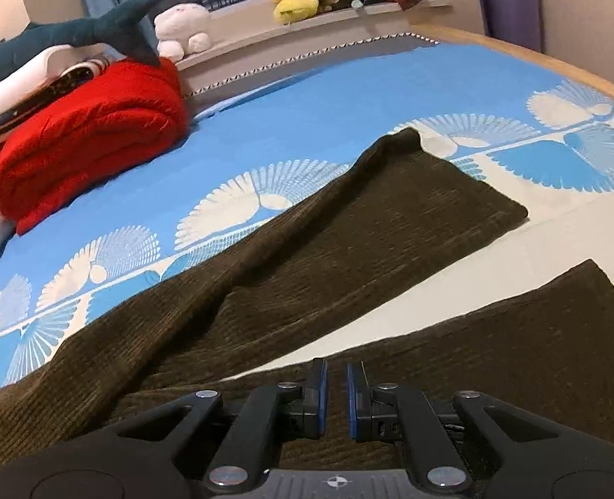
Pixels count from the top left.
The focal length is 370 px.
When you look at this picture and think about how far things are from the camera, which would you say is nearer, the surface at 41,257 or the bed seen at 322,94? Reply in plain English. The surface at 41,257 is the nearer one.
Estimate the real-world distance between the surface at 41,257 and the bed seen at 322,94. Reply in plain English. It's about 28.3 in.
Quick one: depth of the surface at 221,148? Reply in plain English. The depth is 28.3 in.
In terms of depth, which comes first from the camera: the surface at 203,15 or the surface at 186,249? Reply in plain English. The surface at 186,249, I think.
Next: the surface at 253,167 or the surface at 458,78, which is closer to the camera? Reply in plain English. The surface at 253,167.
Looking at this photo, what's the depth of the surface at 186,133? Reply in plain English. It's about 33.6 in away.
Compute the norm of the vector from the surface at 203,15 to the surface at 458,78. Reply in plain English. I'd say 38.1 in.
